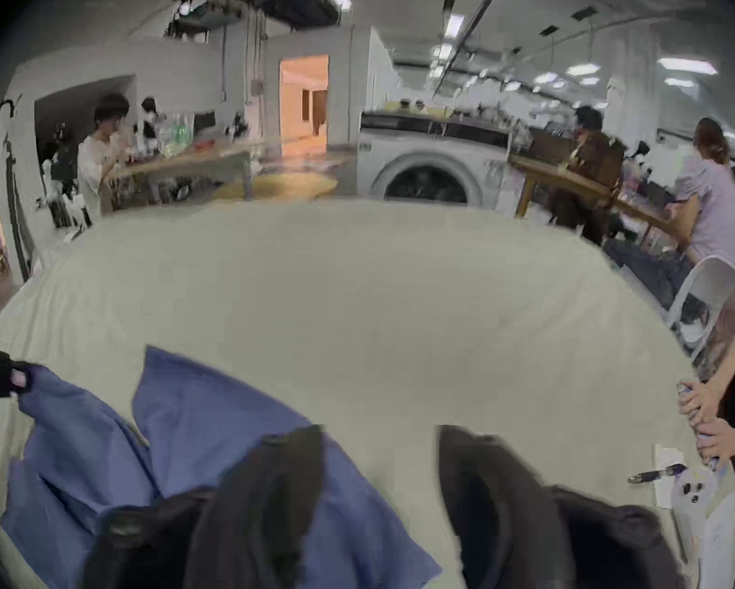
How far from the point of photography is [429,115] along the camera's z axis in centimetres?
82.2

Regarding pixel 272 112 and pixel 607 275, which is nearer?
pixel 607 275

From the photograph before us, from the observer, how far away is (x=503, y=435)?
194 millimetres

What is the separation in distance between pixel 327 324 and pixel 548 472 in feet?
0.926

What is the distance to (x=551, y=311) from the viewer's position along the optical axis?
0.343m

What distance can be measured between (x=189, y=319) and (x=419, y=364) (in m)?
0.302

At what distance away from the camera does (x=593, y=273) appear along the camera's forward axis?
469 millimetres

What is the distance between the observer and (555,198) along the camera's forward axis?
1421 mm

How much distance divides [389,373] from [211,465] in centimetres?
18.6

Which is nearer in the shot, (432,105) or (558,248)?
(558,248)

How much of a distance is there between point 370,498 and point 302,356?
158 mm

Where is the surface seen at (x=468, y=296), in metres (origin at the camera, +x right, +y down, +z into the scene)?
(0.146, 0.002, 0.363)

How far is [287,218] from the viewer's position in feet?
1.996

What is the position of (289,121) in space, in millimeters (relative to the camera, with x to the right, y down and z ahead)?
(-1821, -4020, 5149)

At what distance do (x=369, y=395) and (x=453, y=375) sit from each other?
9.0 cm

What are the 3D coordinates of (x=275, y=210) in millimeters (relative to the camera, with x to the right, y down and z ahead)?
(-247, -226, 659)

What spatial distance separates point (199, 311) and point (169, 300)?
7.9 cm

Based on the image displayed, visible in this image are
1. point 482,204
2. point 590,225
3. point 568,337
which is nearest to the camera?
point 568,337

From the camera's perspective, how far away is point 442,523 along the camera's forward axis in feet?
0.451

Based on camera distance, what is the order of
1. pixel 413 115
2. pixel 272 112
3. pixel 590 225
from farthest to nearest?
1. pixel 272 112
2. pixel 590 225
3. pixel 413 115

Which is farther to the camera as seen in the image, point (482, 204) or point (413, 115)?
point (482, 204)

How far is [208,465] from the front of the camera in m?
0.158

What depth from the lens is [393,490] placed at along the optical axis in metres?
0.161
